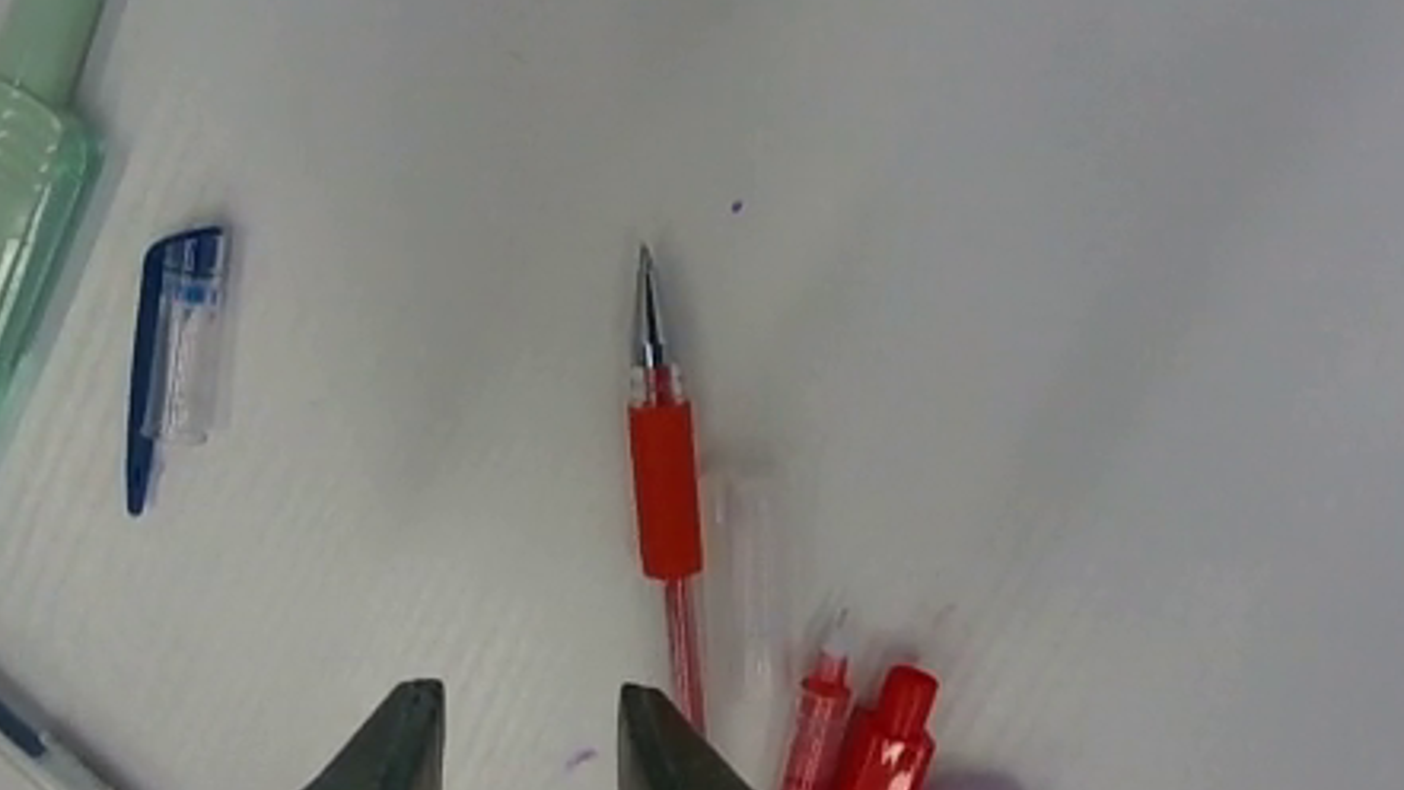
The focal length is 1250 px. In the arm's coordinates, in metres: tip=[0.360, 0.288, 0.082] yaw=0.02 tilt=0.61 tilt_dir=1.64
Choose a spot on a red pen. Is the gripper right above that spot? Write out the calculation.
Red pen: pixel (663, 488)
Going straight down, the gripper lands at: (546, 556)
Gap right in the picture ≈ 0.019 m
Gap up in the picture ≈ 0.014 m
Picture right, in the arm's axes = (cos(yaw), sin(yaw)) = (cos(0.02), sin(0.02)) = (1.000, 0.020)
Picture up, in the arm's axes = (-sin(yaw), cos(yaw)) = (-0.020, 1.000)
Move = gap right × picture right + gap up × picture up = 0.019 × (1.000, 0.020) + 0.014 × (-0.020, 1.000) = (0.019, 0.014) m
New position = tip + move = (0.360, 0.288) + (0.019, 0.014) = (0.379, 0.302) m
Length of the move = √(0.019² + 0.014²) = 0.024 m
Lined up (within 0.02 m)? 0.024 ≥ 0.02, so no
